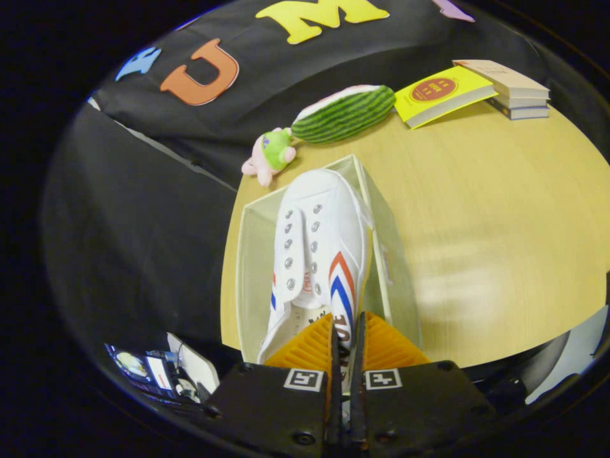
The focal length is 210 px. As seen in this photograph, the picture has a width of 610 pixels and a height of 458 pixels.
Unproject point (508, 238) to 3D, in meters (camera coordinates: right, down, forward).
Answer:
(0.317, 0.014, 0.213)

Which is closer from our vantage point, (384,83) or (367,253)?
(367,253)

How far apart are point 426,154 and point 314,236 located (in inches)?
14.87

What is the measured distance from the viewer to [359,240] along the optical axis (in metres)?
0.14

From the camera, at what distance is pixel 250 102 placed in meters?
0.66

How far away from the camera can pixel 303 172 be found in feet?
1.93

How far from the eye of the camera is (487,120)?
29.0 centimetres

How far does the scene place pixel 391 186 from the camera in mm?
392

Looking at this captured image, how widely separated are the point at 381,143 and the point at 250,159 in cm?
46.0

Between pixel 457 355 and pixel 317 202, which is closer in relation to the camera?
pixel 317 202

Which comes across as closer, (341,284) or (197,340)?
(341,284)

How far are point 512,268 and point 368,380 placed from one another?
321 millimetres

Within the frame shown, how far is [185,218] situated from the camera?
0.90 meters

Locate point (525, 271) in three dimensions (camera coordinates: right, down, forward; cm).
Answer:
(33.0, 7.4, 17.5)

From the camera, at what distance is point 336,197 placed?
0.16 metres

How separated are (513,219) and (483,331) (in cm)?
22.2

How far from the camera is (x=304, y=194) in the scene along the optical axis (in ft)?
0.60
